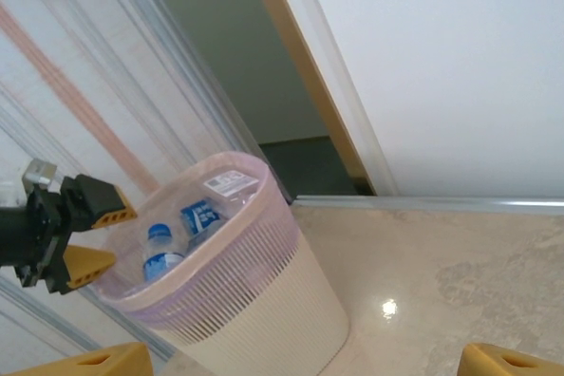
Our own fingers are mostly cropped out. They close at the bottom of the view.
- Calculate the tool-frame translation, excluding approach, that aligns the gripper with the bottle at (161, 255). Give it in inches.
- 7.1 inches left, 6.7 inches down
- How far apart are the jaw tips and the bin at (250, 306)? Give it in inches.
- 14.2 inches
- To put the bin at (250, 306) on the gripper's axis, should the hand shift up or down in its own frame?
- down
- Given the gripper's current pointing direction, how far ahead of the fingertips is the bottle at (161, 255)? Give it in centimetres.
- 32.8 centimetres
